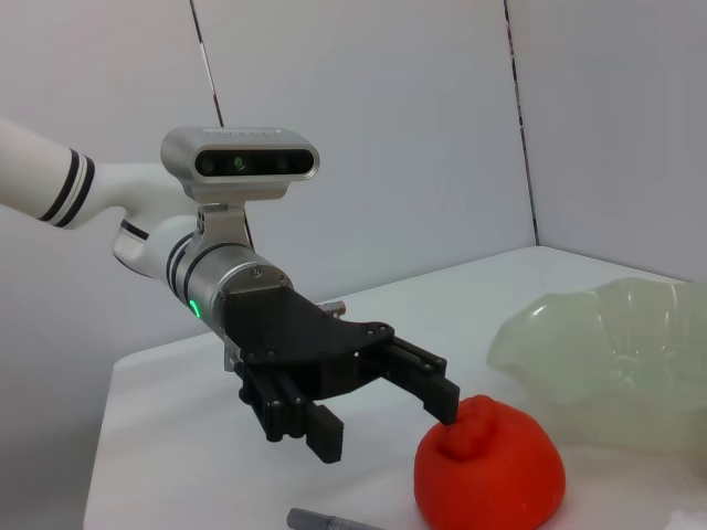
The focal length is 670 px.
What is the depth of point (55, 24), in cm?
77.2
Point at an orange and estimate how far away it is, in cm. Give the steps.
Position in the image: (492, 475)
Opposite edges: (414, 462), (562, 462)
Span in the image = 562 − 414 = 148 px
True span ≈ 8.2 cm
Distance from the camera = focal length × true span / span in the image = 670 × 8.2 / 148 = 37.1 cm
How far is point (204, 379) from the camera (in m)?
0.70
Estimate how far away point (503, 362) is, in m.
0.48
